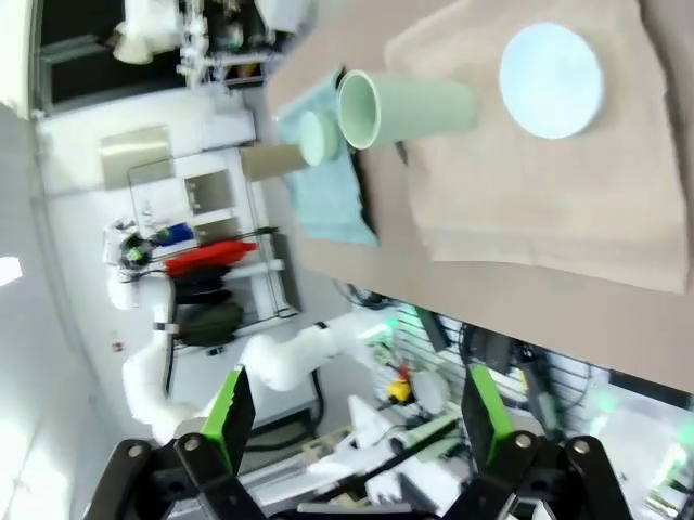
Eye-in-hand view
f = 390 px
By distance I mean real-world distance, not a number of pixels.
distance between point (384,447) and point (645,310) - 1002 millimetres
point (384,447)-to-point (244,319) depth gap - 3412 millimetres
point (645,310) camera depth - 328 millimetres
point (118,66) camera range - 3470 millimetres
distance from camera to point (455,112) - 436 millimetres
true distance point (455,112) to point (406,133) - 76 millimetres
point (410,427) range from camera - 1052 millimetres
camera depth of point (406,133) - 420 millimetres
